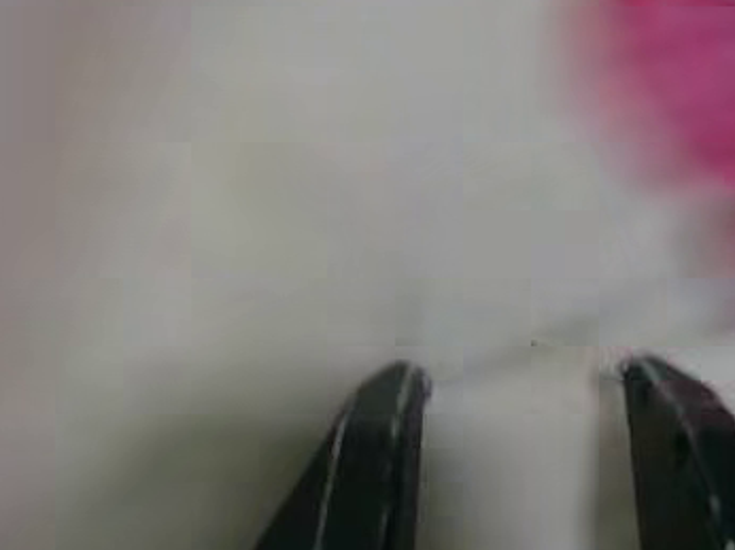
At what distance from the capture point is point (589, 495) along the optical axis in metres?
0.107

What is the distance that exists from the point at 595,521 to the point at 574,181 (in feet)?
0.161

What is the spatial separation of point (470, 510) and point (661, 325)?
0.117ft

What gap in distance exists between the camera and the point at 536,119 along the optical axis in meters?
0.127

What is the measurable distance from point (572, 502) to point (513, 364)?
1.9 centimetres

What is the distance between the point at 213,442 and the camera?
0.344ft

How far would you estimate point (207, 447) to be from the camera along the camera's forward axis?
0.105 m

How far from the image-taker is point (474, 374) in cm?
11.1

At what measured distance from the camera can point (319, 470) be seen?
0.085 metres

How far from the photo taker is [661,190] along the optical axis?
0.124 meters

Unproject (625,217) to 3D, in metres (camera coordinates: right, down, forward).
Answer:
(0.038, -0.008, 0.124)

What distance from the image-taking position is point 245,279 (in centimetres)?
12.1

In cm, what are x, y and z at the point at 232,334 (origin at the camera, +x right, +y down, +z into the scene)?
(-1.8, 0.8, 11.8)

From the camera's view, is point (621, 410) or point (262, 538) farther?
point (621, 410)

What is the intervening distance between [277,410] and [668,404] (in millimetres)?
47

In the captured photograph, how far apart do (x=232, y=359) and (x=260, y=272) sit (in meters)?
0.013

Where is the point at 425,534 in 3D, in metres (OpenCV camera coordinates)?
(0.007, 0.032, 0.107)

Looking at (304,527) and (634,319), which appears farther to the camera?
(634,319)

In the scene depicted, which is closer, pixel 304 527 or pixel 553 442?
pixel 304 527

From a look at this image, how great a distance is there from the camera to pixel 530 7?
130 mm

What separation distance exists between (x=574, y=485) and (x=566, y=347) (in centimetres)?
1.8
